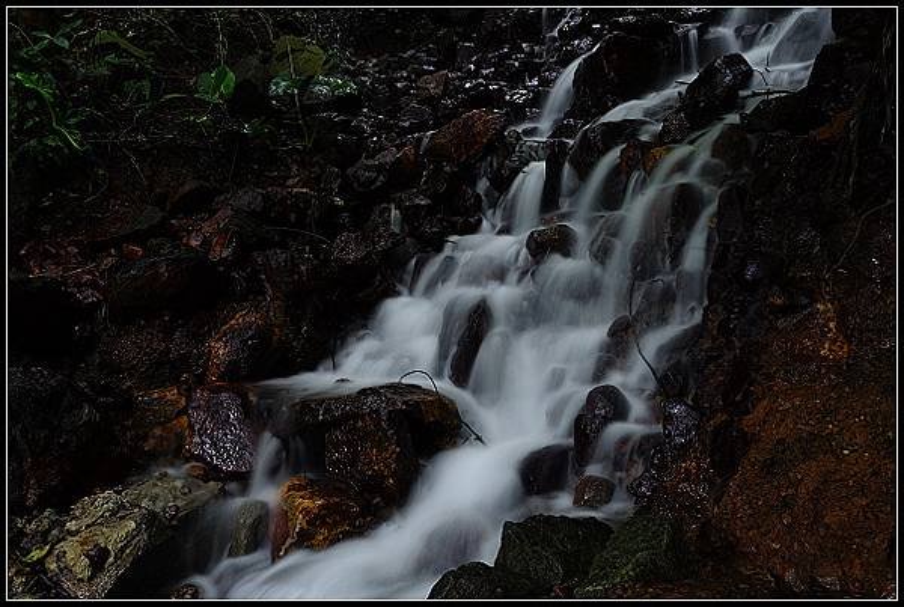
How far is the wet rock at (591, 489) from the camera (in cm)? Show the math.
Edges: (573, 491), (614, 491)
Real span ≈ 22.2 cm
Apparent span = 614 - 573 = 41 px
Focal length ≈ 640 px
Depth = focal length * real span / apparent span = 640 * 22.2 / 41 = 346.5 cm
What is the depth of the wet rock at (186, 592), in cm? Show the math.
Edges: (171, 593), (202, 593)
Real span ≈ 17.0 cm
Apparent span = 202 - 171 = 31 px
Depth = focal length * real span / apparent span = 640 * 17.0 / 31 = 351.0 cm
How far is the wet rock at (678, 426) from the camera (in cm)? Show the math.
Edges: (679, 398), (679, 447)
Real span ≈ 25.2 cm
Apparent span = 447 - 398 = 49 px
Depth = focal length * real span / apparent span = 640 * 25.2 / 49 = 329.1 cm
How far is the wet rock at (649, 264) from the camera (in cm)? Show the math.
Edges: (645, 242), (645, 280)
Real span ≈ 28.9 cm
Apparent span = 280 - 242 = 38 px
Depth = focal length * real span / apparent span = 640 * 28.9 / 38 = 486.7 cm
